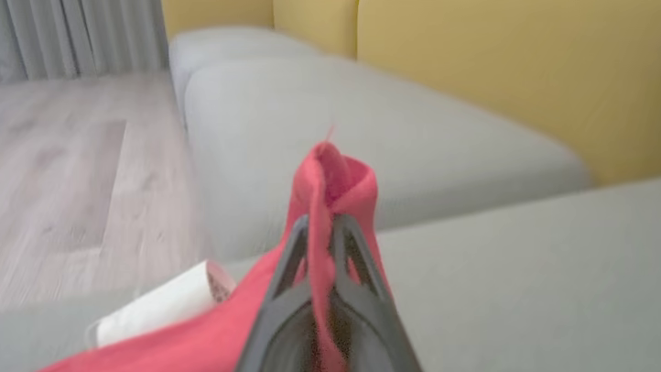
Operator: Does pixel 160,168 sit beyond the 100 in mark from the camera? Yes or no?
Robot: No.
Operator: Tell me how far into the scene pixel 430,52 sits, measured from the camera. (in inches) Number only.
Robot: 46.0
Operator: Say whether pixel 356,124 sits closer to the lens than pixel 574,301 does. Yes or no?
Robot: No.
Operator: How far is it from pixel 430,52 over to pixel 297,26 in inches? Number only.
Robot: 46.2
